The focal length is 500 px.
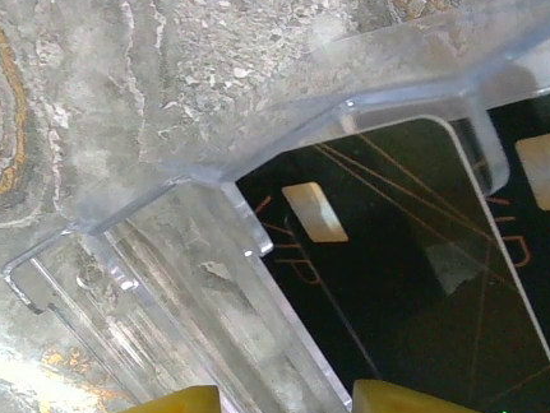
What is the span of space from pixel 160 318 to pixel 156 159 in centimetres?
4.7

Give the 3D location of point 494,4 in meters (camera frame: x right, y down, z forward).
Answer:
(0.066, -0.061, 0.150)

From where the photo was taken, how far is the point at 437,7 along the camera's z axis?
0.481ft

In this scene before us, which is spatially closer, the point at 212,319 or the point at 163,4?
the point at 163,4

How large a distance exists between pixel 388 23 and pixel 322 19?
0.066 ft

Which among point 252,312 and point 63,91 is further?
point 252,312

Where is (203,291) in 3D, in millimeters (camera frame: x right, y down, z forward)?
(-21, 25, 149)

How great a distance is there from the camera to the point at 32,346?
0.462ft

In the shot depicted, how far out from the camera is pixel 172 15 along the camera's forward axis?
5.14 inches

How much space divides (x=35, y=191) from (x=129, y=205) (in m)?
0.024

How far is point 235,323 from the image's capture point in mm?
154

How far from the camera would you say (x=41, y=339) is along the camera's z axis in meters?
0.141

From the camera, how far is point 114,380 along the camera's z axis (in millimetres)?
149

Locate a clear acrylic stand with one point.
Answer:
(192, 281)

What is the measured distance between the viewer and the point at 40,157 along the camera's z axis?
0.429 ft

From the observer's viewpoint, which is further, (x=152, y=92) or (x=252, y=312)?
(x=252, y=312)

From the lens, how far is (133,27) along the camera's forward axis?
129mm
